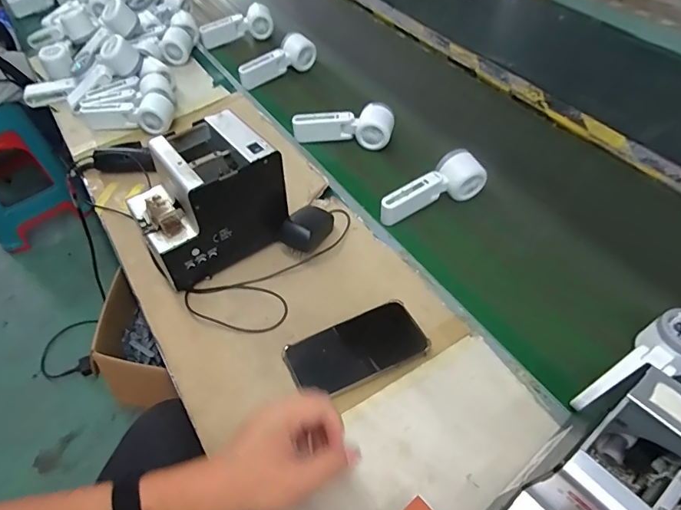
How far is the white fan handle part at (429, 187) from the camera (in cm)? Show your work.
Opposite edges: (384, 225), (478, 161)
Real size ≈ 16.4 cm
Apparent size = √((478 − 384)² + (225 − 161)²) = 114 px
Focal length ≈ 430 px
Depth = focal length × real size / apparent size = 430 × 16.4 / 114 = 61.9 cm
